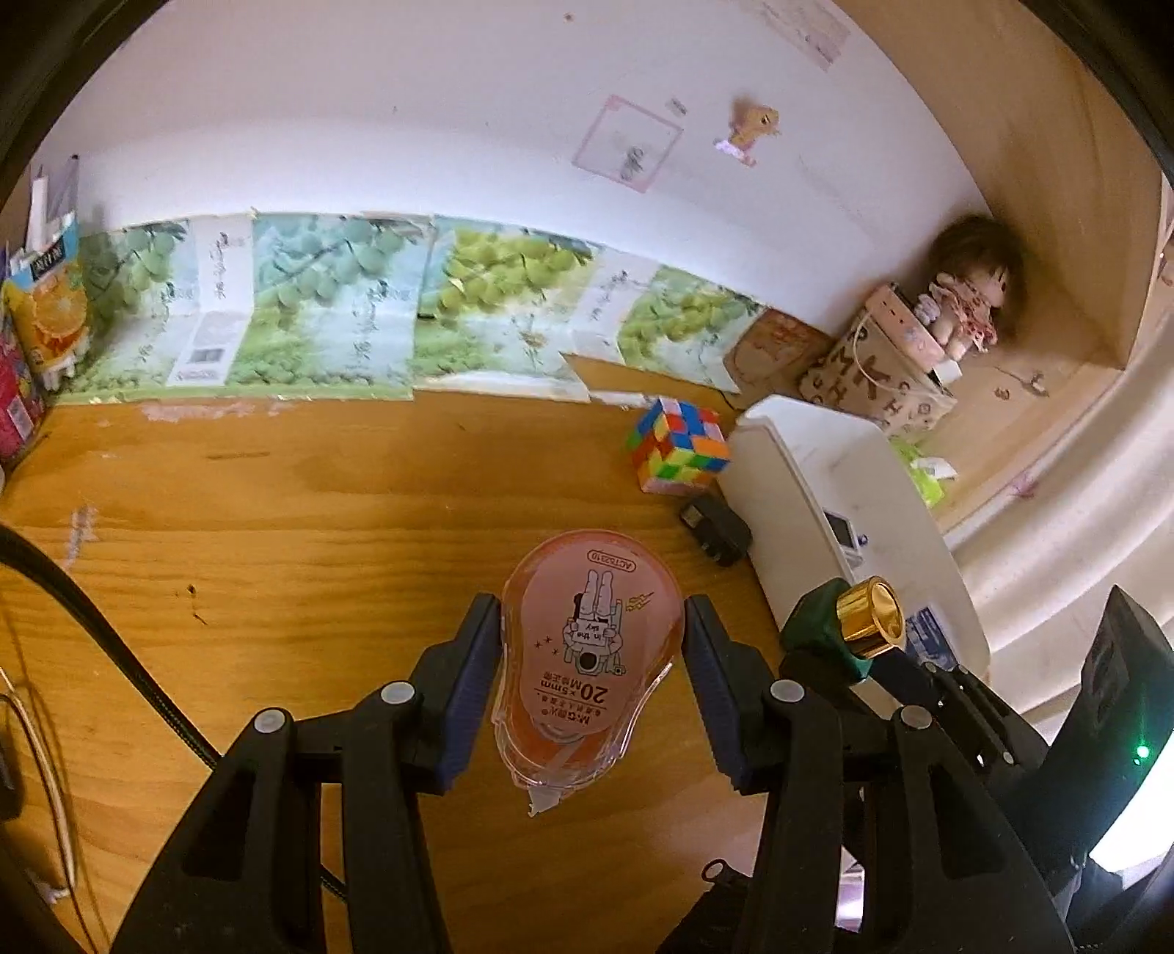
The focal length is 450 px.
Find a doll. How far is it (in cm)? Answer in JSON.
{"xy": [955, 316], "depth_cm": 41.4}
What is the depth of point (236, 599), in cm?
18.8
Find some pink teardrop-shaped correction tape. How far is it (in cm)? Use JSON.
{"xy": [593, 617], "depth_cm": 10.8}
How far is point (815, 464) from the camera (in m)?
0.490
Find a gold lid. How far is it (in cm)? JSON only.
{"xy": [870, 614], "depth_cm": 13.9}
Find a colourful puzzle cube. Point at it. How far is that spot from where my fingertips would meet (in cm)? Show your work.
Where the fingertips would meet: at (587, 608), depth ≈ 13.1 cm
Colourful puzzle cube: at (679, 448), depth ≈ 32.0 cm
Forward = object depth - fingertip depth = 32.0 - 13.1 = 18.9 cm
Right of the fingertips ≈ 6.6 cm
Down from the fingertips ≈ -6.5 cm
Straight-line distance = √(forward² + right² + down²) = √(18.9² + 6.6² + (-6.5)²) = 21.0 cm
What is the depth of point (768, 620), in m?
0.335
